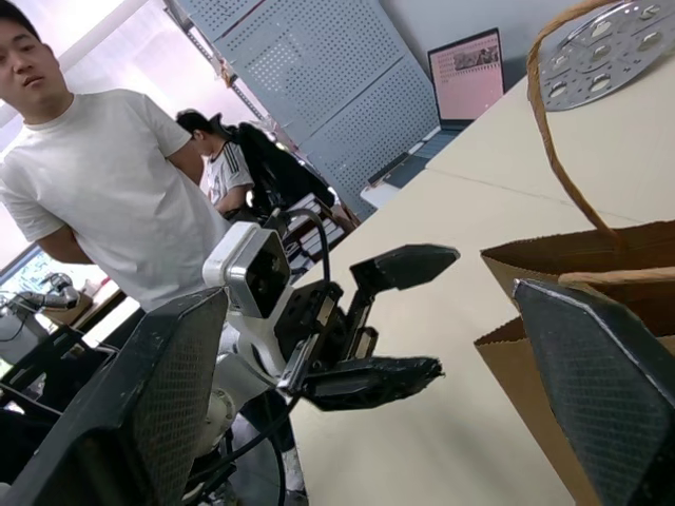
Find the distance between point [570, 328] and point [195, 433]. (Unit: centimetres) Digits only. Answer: 7.5
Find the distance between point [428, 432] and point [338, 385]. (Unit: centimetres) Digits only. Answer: 16.4
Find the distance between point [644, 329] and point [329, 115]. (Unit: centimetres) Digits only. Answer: 142.4
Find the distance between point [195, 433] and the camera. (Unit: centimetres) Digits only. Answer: 7.9
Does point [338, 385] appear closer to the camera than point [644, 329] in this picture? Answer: nope
